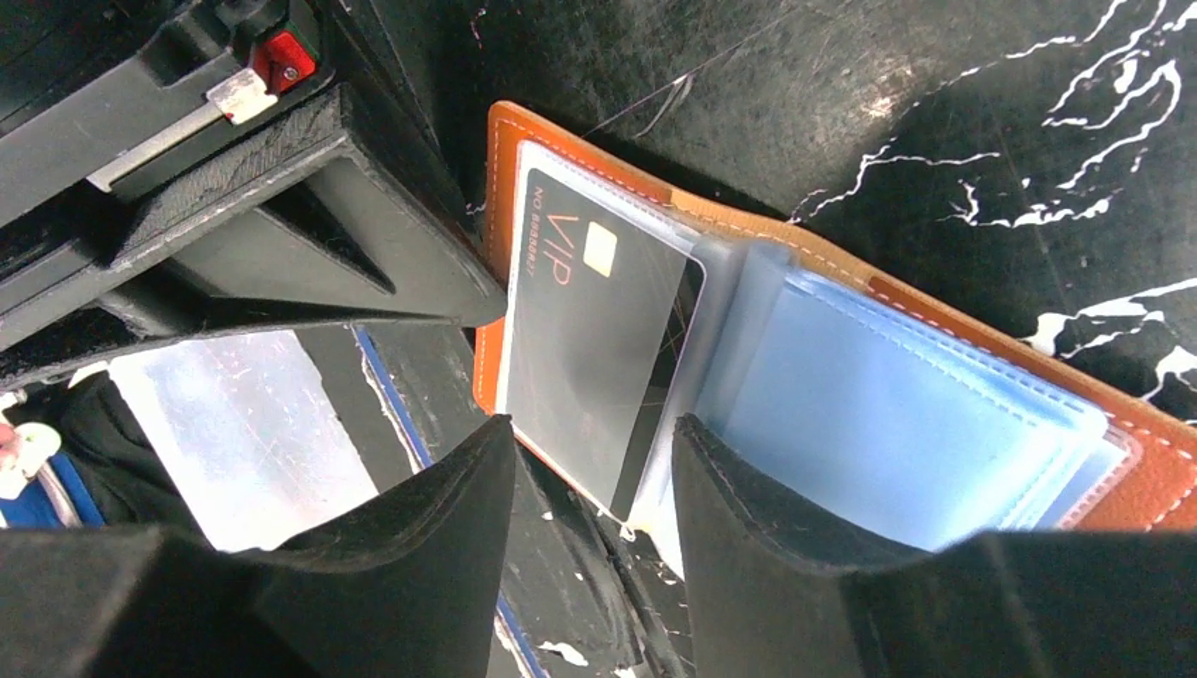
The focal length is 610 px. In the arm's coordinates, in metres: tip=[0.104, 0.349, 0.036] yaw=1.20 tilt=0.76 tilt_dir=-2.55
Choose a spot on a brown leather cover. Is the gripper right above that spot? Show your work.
Brown leather cover: pixel (1145, 502)
Going straight down, the gripper lands at: (616, 405)
Offset right in the picture ≈ 0.102 m
Offset up in the picture ≈ 0.017 m, after correcting for the viewing angle (in raw pixels, the point is below the landing spot)
Picture right, in the arm's axes = (cos(yaw), sin(yaw)) = (cos(1.20), sin(1.20)) = (0.362, 0.932)
Picture up, in the arm's axes = (-sin(yaw), cos(yaw)) = (-0.932, 0.362)
Move = offset right × picture right + offset up × picture up = 0.102 × (0.362, 0.932) + 0.017 × (-0.932, 0.362) = (0.021, 0.101) m
Target = tip + move = (0.104, 0.349) + (0.021, 0.101) = (0.125, 0.450) m
Length of the move = √(0.021² + 0.101²) = 0.103 m
Lined up (within 0.02 m)? 0.103 ≥ 0.02, so no
